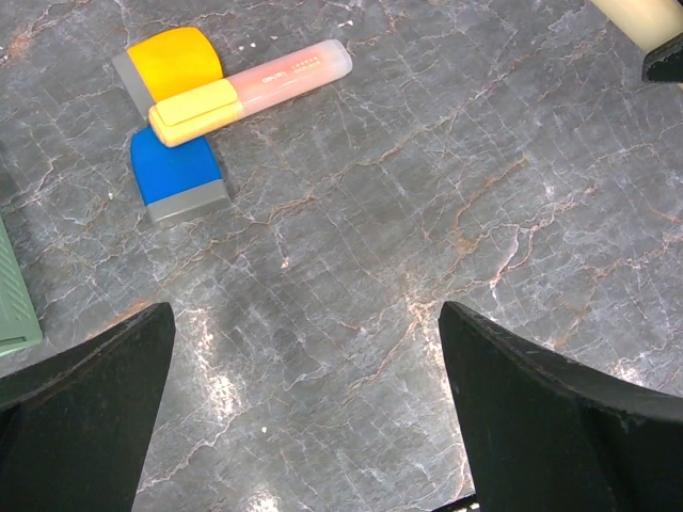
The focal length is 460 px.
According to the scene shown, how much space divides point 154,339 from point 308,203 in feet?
0.509

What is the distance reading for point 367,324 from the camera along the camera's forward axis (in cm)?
26.7

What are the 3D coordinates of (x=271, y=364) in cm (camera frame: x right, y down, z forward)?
(-4.0, 6.1, 25.8)

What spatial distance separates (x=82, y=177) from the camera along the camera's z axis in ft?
0.829

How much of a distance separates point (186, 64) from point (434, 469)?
26.5cm

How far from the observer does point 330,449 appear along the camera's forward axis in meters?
0.258

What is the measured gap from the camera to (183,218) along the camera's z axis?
0.802 ft

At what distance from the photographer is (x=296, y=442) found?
0.256 m

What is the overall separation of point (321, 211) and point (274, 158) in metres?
0.042

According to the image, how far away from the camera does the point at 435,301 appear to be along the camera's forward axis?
0.897 feet

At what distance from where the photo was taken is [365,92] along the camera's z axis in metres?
0.278

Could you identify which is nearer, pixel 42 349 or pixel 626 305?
pixel 42 349

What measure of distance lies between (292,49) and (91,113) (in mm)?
124

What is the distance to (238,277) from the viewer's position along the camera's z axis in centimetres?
26.0

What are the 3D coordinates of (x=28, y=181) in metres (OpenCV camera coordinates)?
(-0.178, -0.042, 0.249)

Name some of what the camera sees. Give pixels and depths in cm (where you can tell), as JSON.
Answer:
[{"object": "pink highlighter", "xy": [280, 80], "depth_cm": 24.9}, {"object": "yellow highlighter", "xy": [645, 15]}, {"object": "desk", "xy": [386, 267], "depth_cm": 27.1}]

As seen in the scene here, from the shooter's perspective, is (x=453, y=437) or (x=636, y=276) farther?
(x=636, y=276)
